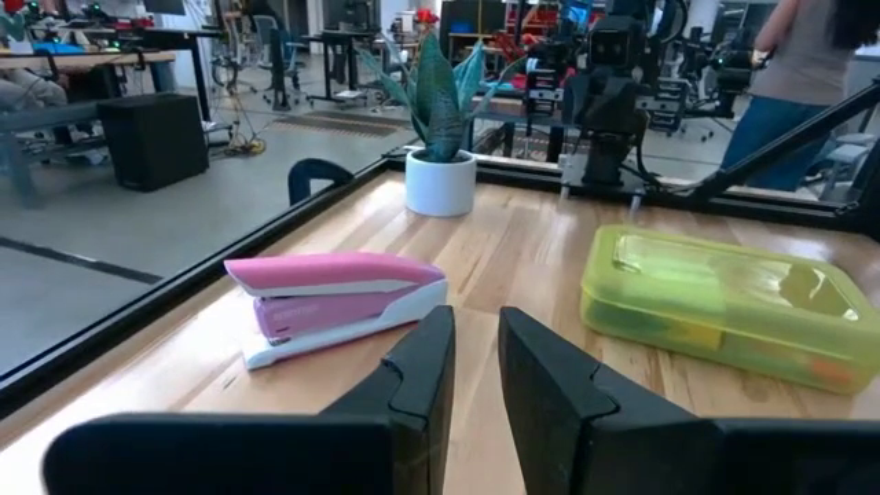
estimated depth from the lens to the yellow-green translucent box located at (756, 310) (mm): 323
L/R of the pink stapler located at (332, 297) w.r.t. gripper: left
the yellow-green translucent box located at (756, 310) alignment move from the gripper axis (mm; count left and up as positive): (-219, -95)
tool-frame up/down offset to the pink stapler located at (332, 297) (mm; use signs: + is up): -90
